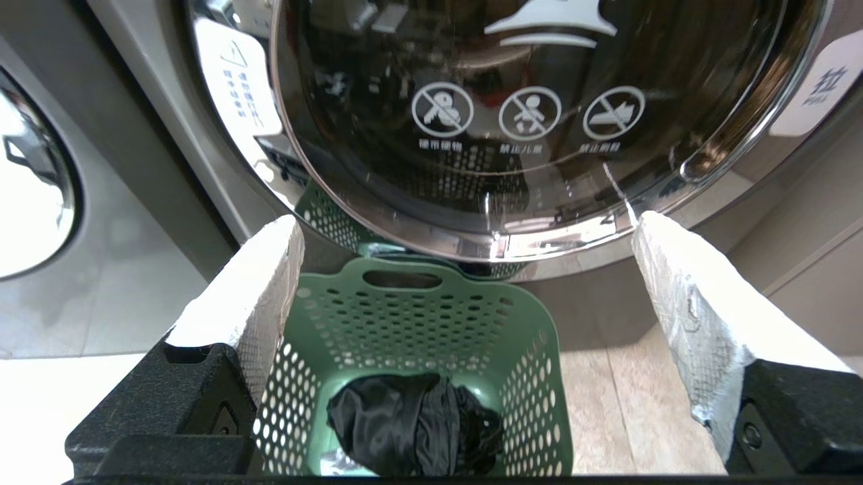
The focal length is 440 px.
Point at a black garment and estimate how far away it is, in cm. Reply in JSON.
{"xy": [414, 426], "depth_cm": 64.3}
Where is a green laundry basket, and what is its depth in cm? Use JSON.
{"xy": [466, 329], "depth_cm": 65.3}
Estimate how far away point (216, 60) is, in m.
0.331
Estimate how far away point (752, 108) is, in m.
0.380
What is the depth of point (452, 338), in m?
0.676
